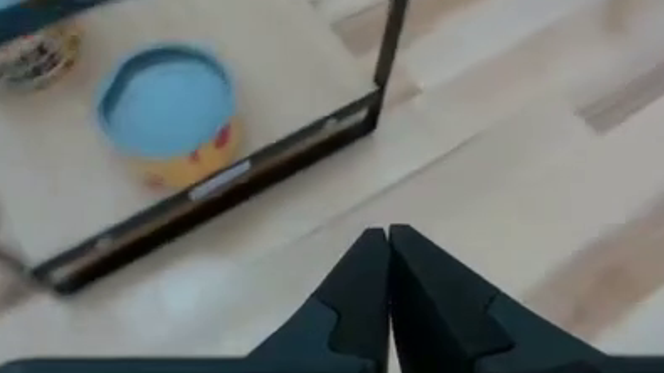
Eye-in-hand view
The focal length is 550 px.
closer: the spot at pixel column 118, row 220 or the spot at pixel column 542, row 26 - The spot at pixel column 118, row 220.
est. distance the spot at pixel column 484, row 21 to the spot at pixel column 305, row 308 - 14 inches.
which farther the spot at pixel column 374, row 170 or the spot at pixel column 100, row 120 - The spot at pixel column 374, row 170.
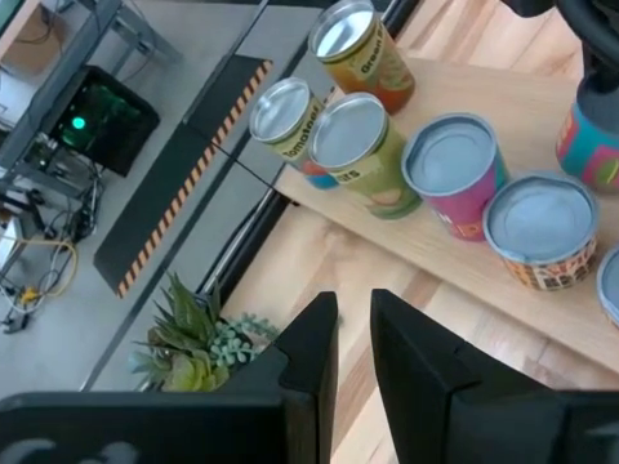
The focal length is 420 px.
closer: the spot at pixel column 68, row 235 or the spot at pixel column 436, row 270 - The spot at pixel column 436, row 270.
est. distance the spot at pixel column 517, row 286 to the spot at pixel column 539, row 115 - 6 inches.
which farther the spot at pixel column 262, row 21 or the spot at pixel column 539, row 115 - The spot at pixel column 262, row 21.
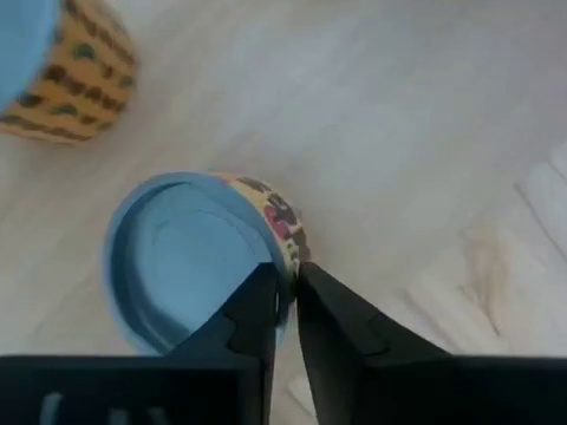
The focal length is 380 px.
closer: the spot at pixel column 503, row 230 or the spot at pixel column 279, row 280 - The spot at pixel column 279, row 280.
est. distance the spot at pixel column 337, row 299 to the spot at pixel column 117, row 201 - 4 inches.
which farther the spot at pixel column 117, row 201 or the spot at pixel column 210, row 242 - The spot at pixel column 117, row 201.
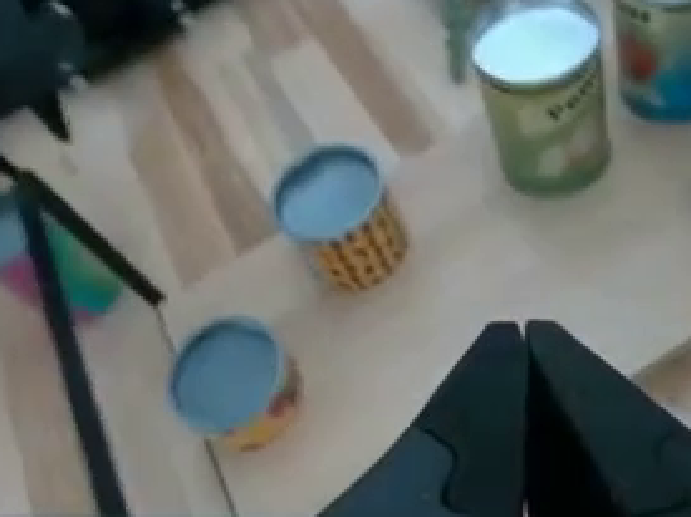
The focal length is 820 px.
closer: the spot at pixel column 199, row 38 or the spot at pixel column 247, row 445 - The spot at pixel column 247, row 445.
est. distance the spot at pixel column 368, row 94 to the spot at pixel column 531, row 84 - 10 inches.
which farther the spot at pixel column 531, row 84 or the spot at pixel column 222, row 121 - The spot at pixel column 222, row 121.
